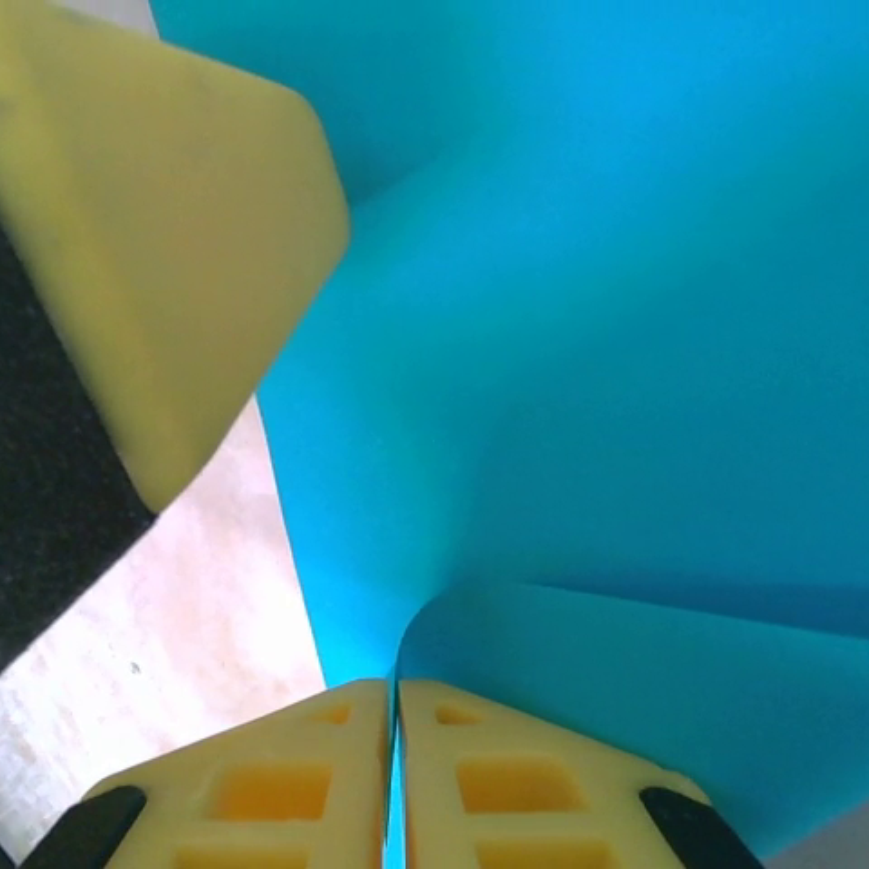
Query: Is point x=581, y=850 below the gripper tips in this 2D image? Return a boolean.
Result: True
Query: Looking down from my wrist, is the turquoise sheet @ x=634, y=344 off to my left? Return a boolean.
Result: False
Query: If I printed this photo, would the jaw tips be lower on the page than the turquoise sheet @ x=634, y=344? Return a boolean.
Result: True
